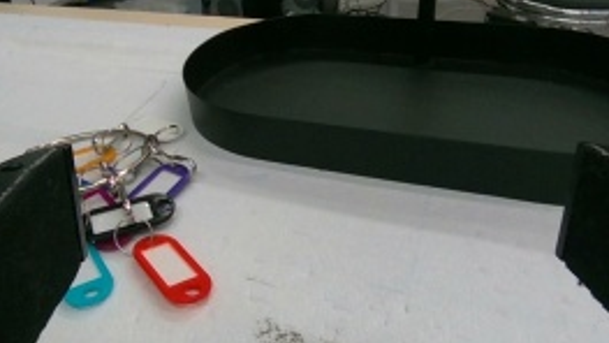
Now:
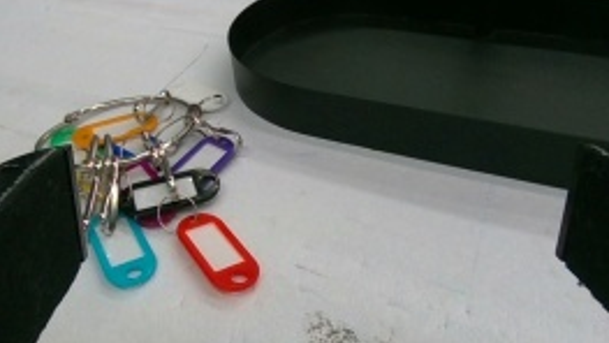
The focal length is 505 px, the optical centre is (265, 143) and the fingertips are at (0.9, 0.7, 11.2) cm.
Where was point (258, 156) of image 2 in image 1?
[211, 180]
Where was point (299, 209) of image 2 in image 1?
[250, 226]
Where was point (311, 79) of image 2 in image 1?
[264, 109]
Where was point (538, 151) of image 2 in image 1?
[468, 162]
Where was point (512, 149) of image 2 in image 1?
[446, 161]
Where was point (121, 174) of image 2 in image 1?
[81, 201]
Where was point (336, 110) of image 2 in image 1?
[285, 133]
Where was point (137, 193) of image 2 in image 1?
[95, 218]
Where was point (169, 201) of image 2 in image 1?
[125, 225]
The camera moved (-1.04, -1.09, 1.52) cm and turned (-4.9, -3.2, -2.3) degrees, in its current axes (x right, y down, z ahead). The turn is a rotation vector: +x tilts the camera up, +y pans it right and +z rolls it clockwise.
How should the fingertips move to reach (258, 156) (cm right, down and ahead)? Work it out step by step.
Same point in image 1: (211, 180)
Lens distortion: small
Corrected for the turn = (211, 180) rotated by (4.9, 3.2, 2.3) degrees = (239, 135)
Parallax in y = 135 − 156 = -21 px
Pixels from centre = 135 − 143 = -8 px
Depth = (focal length × move down − pixels from centre × move ahead) / parallax = (505 × (-1.09) − (-8) × 1.52) / (-21) = (-550.45 − (-12.16)) / (-21) = -538.29 / (-21) = 25.6 cm
Right of the camera = (x − centre x) × depth / focal length = (258 − 265) × 25.6 / 505 = -0.4 cm
Down from the camera = (y − centre y) × depth / focal length = (156 − 143) × 25.6 / 505 = 0.7 cm
Offset = (right, down, depth) − fingertips = (-0.4, 0.7, 25.6) − (0.9, 0.7, 11.2) = (-1.3, 0.0, 14.4) cm
Between the fingers? no
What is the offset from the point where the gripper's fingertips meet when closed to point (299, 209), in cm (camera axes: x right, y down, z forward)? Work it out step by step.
Same point in image 1: (250, 226)
Lens distortion: small
Corrected for the turn = (250, 226) rotated by (4.9, 3.2, 2.3) degrees = (276, 182)
Parallax in y = 182 − 209 = -27 px
Pixels from centre = 182 − 143 = 39 px
Depth = (focal length × move down − pixels from centre × move ahead) / parallax = (505 × (-1.09) − 39 × 1.52) / (-27) = (-550.45 − 59.28) / (-27) = -609.73 / (-27) = 22.6 cm
Right of the camera = (x − centre x) × depth / focal length = (299 − 265) × 22.6 / 505 = 1.5 cm
Down from the camera = (y − centre y) × depth / focal length = (209 − 143) × 22.6 / 505 = 3.0 cm
Offset = (right, down, depth) − fingertips = (1.5, 3.0, 22.6) − (0.9, 0.7, 11.2) = (0.6, 2.3, 11.4) cm
Between the fingers? no
